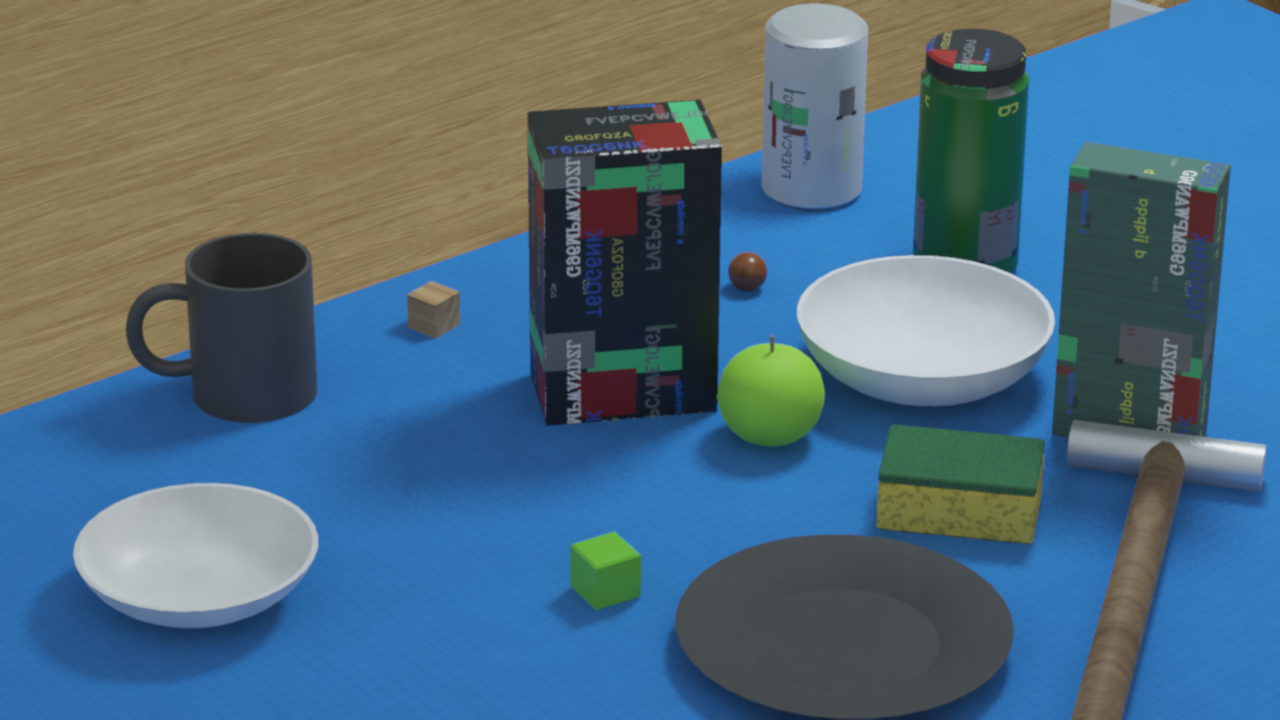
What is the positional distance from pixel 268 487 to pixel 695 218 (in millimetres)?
288

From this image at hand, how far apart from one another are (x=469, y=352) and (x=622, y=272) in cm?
15.8

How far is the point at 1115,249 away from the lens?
6.862 ft

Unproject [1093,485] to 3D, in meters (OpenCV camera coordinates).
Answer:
(0.259, 0.072, 2.112)

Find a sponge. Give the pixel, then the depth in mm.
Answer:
[960,484], 2043 mm

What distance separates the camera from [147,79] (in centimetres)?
408.2

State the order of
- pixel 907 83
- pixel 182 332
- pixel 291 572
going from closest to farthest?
pixel 291 572
pixel 182 332
pixel 907 83

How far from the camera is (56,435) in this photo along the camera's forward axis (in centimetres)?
215.6

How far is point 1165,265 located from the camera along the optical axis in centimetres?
208.5

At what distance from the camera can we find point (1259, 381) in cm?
221.9

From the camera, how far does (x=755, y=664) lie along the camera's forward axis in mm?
1939

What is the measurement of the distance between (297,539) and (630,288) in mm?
256

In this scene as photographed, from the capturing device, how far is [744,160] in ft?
8.143

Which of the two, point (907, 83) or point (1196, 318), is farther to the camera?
point (907, 83)

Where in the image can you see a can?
[814, 106]

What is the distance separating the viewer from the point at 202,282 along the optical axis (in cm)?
213.6

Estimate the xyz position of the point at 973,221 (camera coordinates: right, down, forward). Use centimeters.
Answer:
(20.7, -8.6, 229.4)

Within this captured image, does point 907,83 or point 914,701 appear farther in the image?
point 907,83
